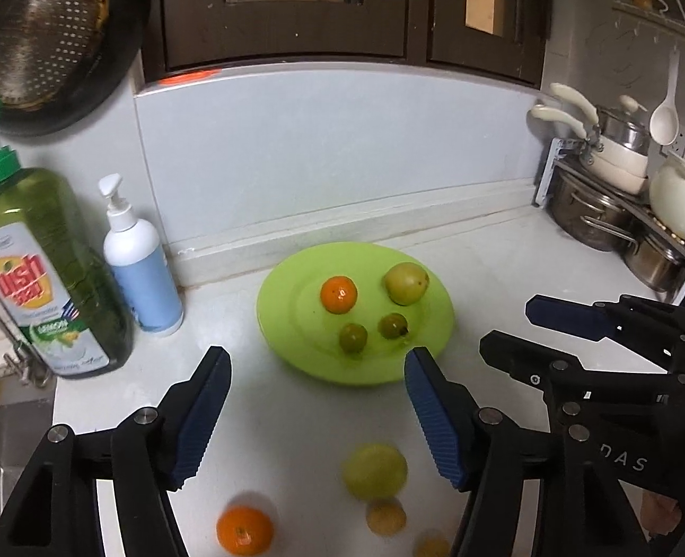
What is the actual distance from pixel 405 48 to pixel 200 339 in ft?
1.62

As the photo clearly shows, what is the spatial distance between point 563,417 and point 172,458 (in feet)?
0.38

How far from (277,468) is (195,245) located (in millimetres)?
278

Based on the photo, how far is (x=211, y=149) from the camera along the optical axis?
12.44 inches

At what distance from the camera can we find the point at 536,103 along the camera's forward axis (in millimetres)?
487

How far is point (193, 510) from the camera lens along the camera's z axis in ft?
0.63

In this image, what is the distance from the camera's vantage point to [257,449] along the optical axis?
24.5 cm

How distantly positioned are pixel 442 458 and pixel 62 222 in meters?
0.29

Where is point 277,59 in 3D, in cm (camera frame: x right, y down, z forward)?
(-7.8, -27.5, 33.7)

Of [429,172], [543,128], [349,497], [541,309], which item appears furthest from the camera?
[543,128]

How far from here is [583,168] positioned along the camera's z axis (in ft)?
1.65

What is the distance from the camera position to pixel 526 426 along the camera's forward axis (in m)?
0.26

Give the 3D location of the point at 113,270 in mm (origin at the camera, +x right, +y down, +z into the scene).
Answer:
(-215, -6, 253)

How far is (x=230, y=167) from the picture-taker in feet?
1.11

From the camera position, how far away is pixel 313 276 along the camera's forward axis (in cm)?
40.7

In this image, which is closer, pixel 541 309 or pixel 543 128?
pixel 541 309

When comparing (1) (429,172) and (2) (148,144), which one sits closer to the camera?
(2) (148,144)

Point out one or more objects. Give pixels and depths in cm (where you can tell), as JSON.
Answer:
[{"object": "green apple", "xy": [373, 472], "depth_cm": 20.0}, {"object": "white pump bottle", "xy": [142, 269], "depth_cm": 26.3}, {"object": "yellow-green pear", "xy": [406, 283], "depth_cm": 35.5}, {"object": "lime green plate", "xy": [433, 332], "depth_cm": 33.8}, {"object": "rack", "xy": [623, 200]}, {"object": "green dish-soap bottle", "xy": [51, 275], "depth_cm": 18.8}]
